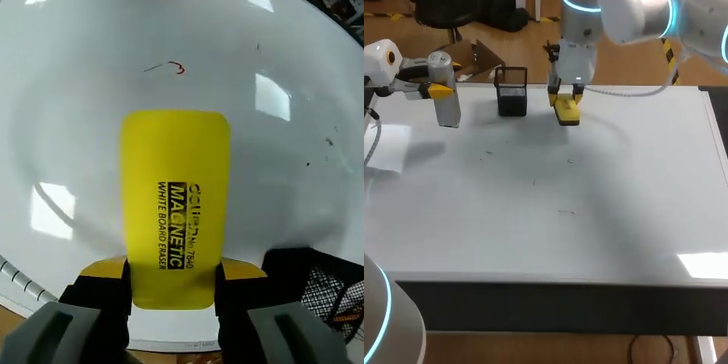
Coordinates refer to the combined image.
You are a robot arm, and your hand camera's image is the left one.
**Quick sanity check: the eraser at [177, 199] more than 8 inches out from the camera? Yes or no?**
No

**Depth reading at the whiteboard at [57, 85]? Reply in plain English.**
The whiteboard at [57, 85] sits about 5.5 inches away.

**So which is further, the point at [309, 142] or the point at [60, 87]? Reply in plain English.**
The point at [309, 142] sits farther back.

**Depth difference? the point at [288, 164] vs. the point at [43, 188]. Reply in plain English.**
The point at [288, 164] sits 1.6 inches further back.

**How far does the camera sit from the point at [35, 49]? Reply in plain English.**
Around 5.2 inches.

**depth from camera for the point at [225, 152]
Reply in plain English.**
It's roughly 3.2 inches from the lens.

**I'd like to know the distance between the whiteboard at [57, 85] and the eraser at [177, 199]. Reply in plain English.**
Around 6.2 inches.

